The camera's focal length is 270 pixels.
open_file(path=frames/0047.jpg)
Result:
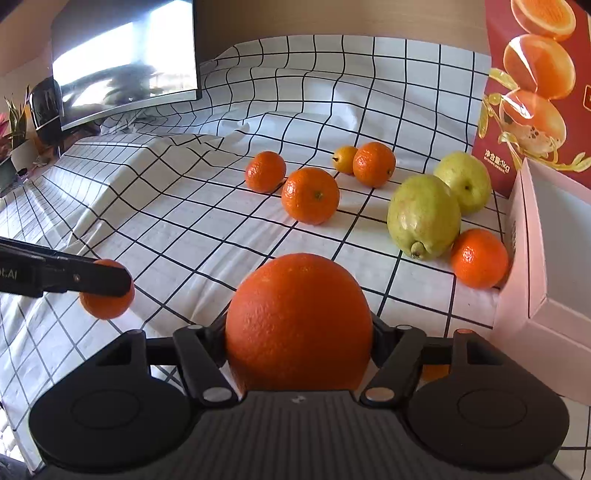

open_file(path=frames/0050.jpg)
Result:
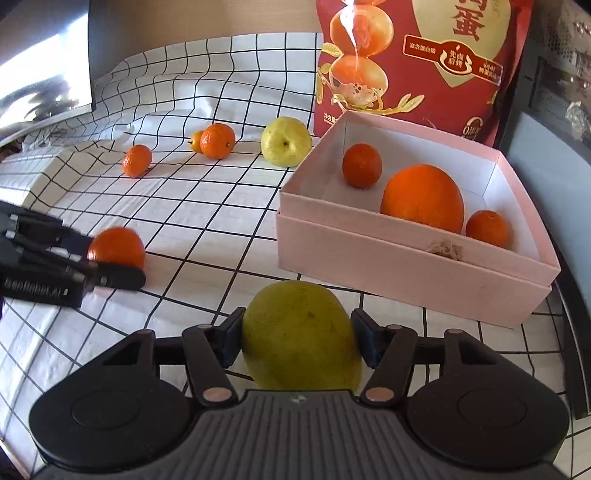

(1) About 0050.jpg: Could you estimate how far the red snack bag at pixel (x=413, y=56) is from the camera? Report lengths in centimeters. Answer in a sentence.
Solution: The z-distance from the camera to the red snack bag at pixel (x=413, y=56) is 22.9 cm.
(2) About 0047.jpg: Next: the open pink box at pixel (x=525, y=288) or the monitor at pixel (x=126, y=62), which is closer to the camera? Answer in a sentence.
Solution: From the camera's viewpoint, the closer of the open pink box at pixel (x=525, y=288) and the monitor at pixel (x=126, y=62) is the open pink box.
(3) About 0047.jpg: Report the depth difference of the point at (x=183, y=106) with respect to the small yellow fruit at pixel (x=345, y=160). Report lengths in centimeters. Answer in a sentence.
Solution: How much farther the point at (x=183, y=106) is than the small yellow fruit at pixel (x=345, y=160) from the camera: 16.6 cm.
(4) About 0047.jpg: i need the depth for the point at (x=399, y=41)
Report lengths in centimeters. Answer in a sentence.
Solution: The distance from the camera to the point at (x=399, y=41) comes out to 27.9 cm.
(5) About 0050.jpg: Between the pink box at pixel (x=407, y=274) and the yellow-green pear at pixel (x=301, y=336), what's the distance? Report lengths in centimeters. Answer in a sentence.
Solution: Measured point to point, the pink box at pixel (x=407, y=274) and the yellow-green pear at pixel (x=301, y=336) are 9.8 cm apart.
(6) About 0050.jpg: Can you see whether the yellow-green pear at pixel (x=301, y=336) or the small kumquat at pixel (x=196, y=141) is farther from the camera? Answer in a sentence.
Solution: Depth comparison of the yellow-green pear at pixel (x=301, y=336) and the small kumquat at pixel (x=196, y=141): the farther is the small kumquat.
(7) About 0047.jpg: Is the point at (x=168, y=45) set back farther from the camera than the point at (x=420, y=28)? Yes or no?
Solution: yes
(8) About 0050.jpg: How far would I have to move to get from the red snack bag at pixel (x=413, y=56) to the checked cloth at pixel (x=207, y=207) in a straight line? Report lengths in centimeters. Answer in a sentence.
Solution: Going straight from the red snack bag at pixel (x=413, y=56) to the checked cloth at pixel (x=207, y=207) covers 28.1 cm.
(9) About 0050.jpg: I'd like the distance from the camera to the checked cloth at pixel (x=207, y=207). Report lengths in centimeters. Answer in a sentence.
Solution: Seen from the camera, the checked cloth at pixel (x=207, y=207) lies at a depth of 26.6 cm.
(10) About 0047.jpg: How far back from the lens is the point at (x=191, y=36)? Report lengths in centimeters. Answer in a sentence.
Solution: The point at (x=191, y=36) appears at a camera distance of 27.3 cm.
